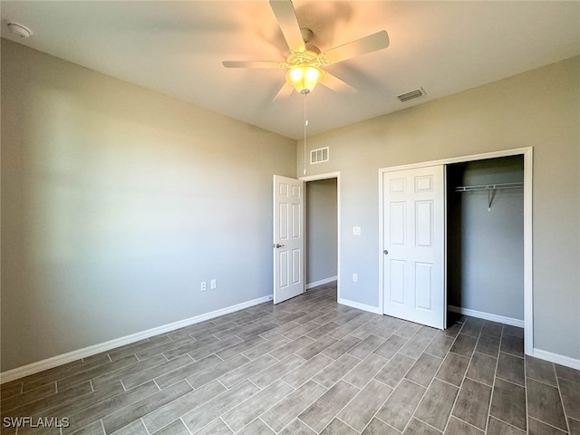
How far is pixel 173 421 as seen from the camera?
1.66 metres

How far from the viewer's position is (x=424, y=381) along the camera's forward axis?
207 centimetres

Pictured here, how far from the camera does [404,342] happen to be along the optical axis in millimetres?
2732

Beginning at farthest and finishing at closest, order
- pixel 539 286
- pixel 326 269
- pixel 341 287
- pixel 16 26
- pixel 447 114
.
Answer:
pixel 326 269 → pixel 341 287 → pixel 447 114 → pixel 539 286 → pixel 16 26

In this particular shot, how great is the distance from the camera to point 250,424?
5.34 ft

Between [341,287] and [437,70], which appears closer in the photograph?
[437,70]

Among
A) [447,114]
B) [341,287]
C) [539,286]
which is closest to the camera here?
[539,286]

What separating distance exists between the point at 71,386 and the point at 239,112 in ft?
11.3

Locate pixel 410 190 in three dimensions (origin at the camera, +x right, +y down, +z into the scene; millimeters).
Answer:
(1652, -365, 3254)

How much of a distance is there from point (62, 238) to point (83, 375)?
1277 mm

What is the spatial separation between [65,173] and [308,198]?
3.68 meters

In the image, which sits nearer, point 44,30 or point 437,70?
point 44,30

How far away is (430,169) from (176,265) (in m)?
3.52

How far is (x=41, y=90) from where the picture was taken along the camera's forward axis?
2.22m

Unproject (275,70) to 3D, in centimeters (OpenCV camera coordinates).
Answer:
(-15, -151, 244)

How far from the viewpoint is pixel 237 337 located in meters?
2.84

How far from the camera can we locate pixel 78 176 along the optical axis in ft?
7.85

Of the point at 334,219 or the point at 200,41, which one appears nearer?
the point at 200,41

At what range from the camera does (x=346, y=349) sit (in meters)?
2.58

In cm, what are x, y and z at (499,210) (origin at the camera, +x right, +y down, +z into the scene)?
(287, -9, 326)

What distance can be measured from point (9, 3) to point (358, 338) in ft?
13.9

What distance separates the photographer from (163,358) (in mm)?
2420

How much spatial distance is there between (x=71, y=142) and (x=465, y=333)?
4.87 metres
